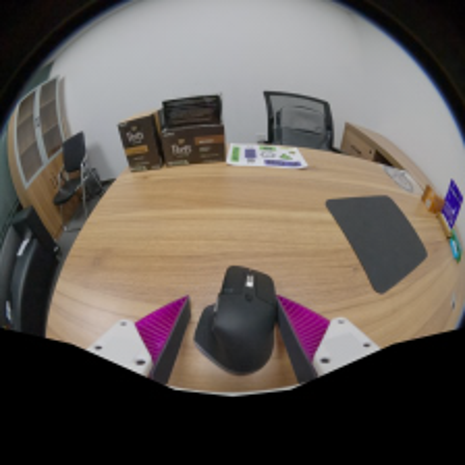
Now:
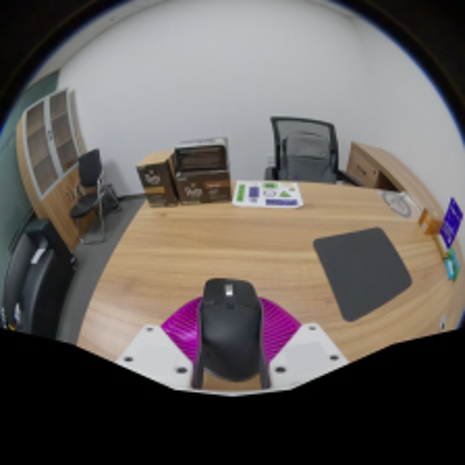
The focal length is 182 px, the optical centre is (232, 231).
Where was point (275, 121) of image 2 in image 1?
[268, 95]
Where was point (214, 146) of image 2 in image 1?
[208, 96]
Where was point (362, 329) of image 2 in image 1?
[393, 301]
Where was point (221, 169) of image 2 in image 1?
[214, 123]
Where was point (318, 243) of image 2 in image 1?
[331, 204]
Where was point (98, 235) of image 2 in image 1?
[81, 221]
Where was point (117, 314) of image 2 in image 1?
[84, 297]
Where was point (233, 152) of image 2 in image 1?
hidden
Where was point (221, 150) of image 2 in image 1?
[215, 101]
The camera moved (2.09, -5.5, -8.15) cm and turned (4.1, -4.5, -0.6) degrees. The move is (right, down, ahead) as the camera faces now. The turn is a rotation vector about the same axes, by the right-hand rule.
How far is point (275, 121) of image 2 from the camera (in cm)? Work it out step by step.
Same point in image 1: (268, 95)
Lens distortion: too large to triangulate
Depth ≈ 88.4 cm
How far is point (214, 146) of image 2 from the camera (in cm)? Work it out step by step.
Same point in image 1: (208, 96)
Lens distortion: too large to triangulate
Depth ≈ 40.8 cm
